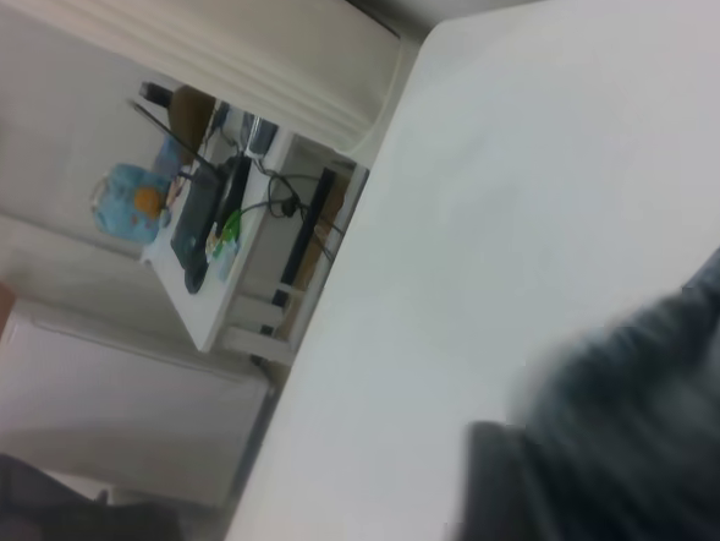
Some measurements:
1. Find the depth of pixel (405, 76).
82.0 centimeters.
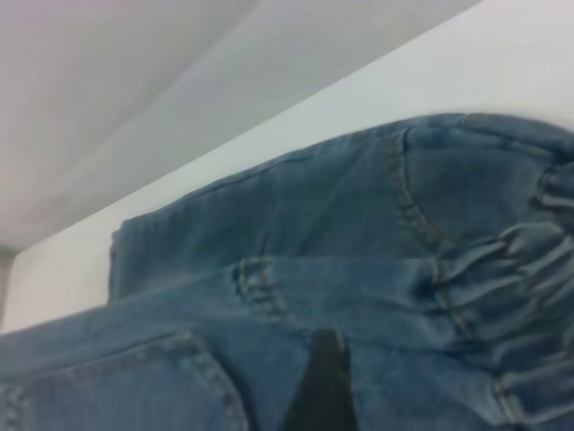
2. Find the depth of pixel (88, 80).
47.9 centimeters.
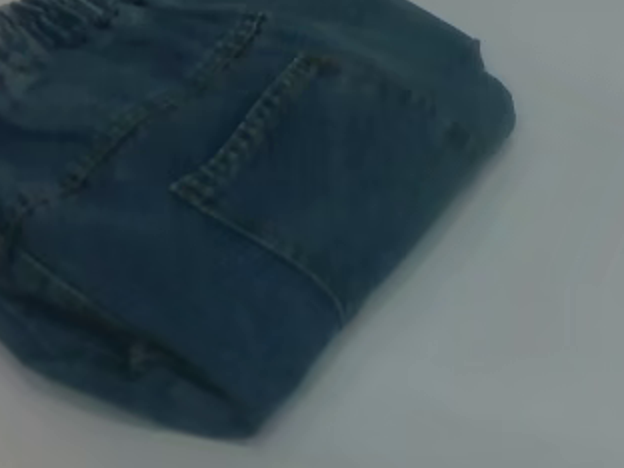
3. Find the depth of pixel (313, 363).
49.8 centimeters.
